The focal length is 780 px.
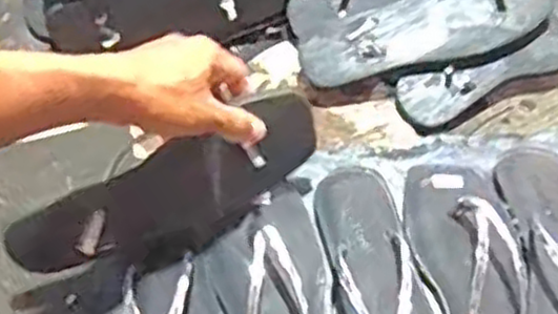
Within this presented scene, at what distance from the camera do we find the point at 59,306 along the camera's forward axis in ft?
2.115

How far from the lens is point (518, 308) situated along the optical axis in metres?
0.578

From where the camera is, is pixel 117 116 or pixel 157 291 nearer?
pixel 117 116

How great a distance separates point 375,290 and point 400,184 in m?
0.107

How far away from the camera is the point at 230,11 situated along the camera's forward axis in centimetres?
76.6

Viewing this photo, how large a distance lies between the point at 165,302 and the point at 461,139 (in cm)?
31.0

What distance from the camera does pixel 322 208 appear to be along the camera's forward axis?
2.147ft

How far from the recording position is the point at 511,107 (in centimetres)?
74.1

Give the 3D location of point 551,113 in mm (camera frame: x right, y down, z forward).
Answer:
(259, -41, 728)

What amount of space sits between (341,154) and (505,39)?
191mm

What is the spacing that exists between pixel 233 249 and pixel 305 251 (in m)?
0.058

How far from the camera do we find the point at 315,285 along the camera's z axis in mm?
621

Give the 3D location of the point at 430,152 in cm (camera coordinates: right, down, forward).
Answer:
(13.7, -0.4, 69.9)

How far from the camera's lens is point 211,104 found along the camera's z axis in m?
0.552

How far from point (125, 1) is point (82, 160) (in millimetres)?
159

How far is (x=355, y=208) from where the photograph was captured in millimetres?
647

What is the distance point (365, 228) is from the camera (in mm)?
633

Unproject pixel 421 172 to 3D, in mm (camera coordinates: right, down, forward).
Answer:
(124, 14, 669)

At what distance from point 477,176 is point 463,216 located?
61mm
